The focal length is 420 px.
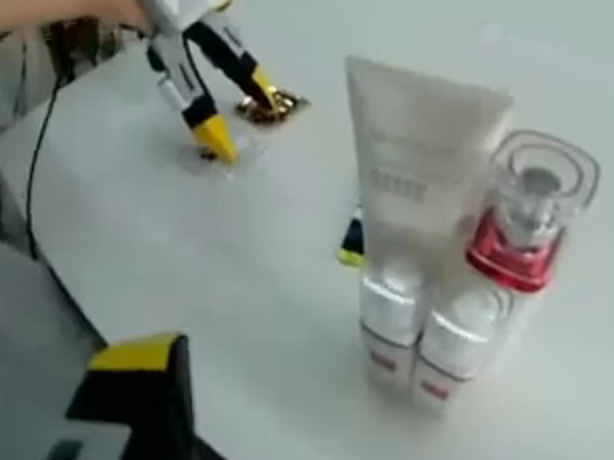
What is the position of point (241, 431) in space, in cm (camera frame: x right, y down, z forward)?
(-4.9, 12.5, 24.2)

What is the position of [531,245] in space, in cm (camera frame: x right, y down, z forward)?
(8.2, 0.8, 14.1)

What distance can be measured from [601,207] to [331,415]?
282 millimetres

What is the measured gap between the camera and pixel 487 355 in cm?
16.3

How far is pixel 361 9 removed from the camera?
595mm

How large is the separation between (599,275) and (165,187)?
381 mm

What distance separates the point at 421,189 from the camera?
0.514 ft

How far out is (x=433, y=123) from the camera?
13.6 centimetres

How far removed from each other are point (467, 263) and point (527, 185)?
0.045 metres

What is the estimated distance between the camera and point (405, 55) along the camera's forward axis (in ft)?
1.615

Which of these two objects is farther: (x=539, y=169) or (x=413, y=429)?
(x=413, y=429)

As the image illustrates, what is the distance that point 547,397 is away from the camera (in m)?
0.221

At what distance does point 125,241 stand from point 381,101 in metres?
0.286

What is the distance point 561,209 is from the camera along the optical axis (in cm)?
12.4

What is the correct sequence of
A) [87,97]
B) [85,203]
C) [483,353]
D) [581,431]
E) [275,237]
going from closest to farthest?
[483,353], [581,431], [275,237], [85,203], [87,97]

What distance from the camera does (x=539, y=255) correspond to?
0.143m

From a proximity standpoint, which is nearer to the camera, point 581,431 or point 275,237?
point 581,431

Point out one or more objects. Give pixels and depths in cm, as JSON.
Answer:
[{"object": "upright tube", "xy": [413, 241], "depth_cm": 17.7}]
